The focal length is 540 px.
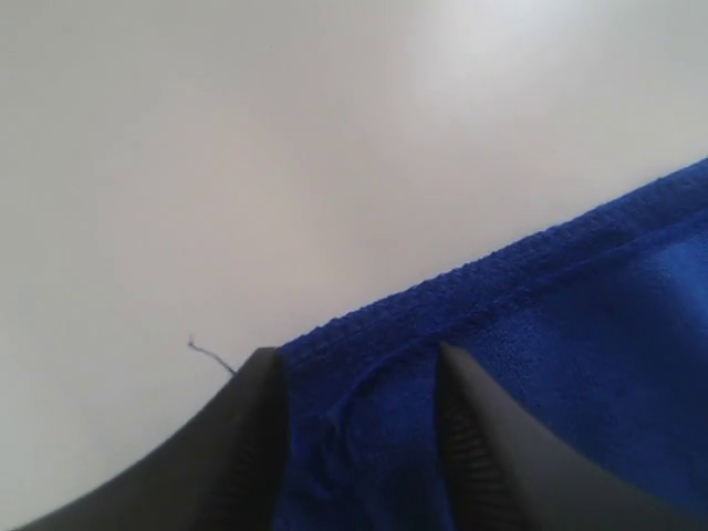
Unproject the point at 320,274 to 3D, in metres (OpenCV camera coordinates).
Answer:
(-0.010, 0.010, 0.165)

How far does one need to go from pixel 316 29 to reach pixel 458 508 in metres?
0.166

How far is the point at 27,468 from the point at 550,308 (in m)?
0.145

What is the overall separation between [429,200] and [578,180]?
5.1cm

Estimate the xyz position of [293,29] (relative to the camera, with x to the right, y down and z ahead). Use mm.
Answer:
(-21, -78, 201)

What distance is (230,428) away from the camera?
0.272 feet

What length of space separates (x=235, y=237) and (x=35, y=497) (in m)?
0.083

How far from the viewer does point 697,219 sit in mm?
171

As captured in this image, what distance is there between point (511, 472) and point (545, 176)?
0.433 ft

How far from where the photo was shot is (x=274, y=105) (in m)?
0.188

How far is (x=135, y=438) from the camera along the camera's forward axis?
143 millimetres

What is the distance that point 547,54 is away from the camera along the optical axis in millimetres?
206

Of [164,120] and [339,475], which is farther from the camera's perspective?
[164,120]

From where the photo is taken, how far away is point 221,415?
0.087 m

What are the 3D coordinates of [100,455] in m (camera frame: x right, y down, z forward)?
(-0.064, 0.055, 0.140)

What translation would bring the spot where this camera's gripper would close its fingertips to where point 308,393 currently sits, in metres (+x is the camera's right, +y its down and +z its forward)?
(-0.013, 0.008, 0.023)

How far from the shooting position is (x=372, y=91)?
0.194 metres

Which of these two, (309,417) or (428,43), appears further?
(428,43)

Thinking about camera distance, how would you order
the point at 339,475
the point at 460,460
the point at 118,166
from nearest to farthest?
the point at 460,460 < the point at 339,475 < the point at 118,166

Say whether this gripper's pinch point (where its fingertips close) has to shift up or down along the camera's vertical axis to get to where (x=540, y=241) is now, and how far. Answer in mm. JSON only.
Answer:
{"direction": "up", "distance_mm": 32}

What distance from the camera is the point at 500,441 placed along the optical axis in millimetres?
79

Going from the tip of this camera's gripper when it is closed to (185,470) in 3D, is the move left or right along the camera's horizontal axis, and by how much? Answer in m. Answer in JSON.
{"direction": "left", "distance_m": 0.023}

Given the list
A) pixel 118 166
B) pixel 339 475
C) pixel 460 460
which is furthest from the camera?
pixel 118 166

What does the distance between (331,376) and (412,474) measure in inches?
1.24

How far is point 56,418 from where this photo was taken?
5.63 inches

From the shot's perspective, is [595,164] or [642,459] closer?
[642,459]

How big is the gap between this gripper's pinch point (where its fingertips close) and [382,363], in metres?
0.030
